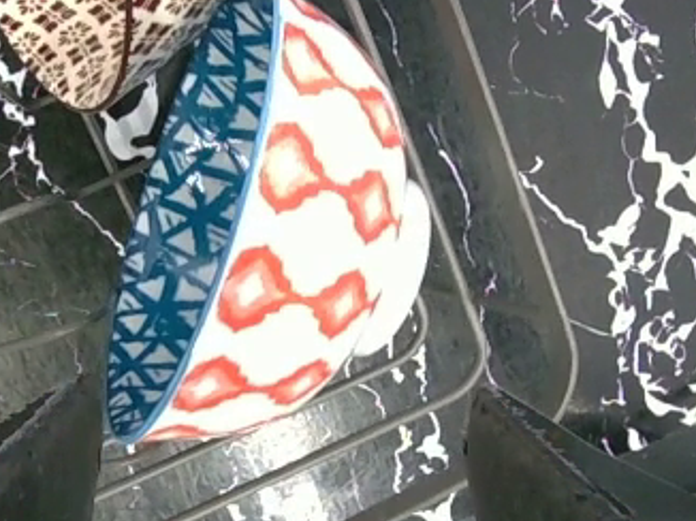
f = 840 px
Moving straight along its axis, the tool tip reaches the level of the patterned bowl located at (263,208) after 0.04 metres.
